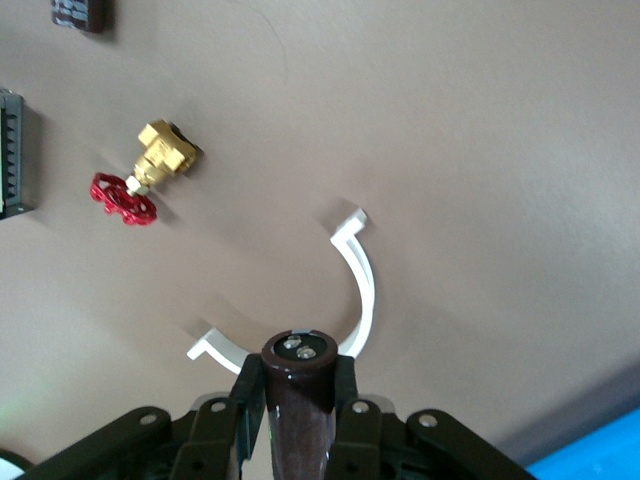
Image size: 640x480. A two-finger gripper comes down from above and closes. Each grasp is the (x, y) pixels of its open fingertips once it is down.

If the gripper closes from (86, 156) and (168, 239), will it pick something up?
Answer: Yes

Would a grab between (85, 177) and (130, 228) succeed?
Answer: No

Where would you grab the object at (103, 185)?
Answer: [[86, 169], [177, 219]]

